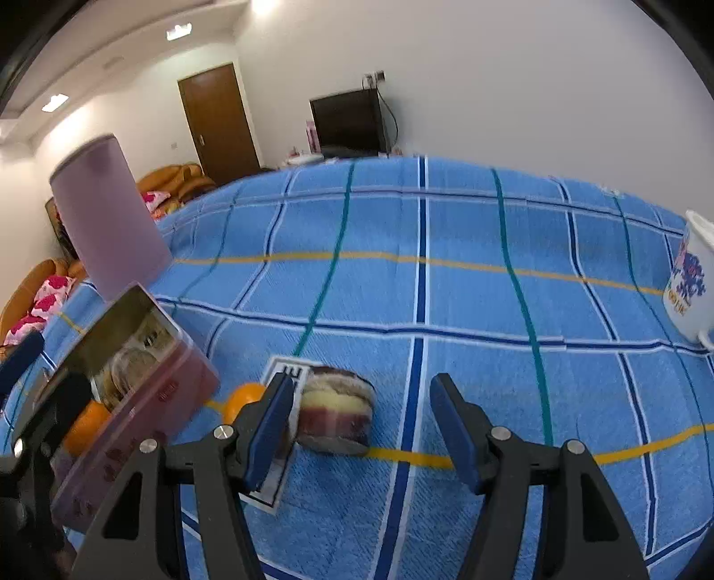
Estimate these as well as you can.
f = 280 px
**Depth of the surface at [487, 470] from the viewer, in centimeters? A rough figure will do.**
6 cm

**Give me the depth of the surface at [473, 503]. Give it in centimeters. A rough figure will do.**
9 cm

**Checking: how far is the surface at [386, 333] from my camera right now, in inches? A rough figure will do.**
7 in

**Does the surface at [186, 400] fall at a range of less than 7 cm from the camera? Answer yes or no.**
no

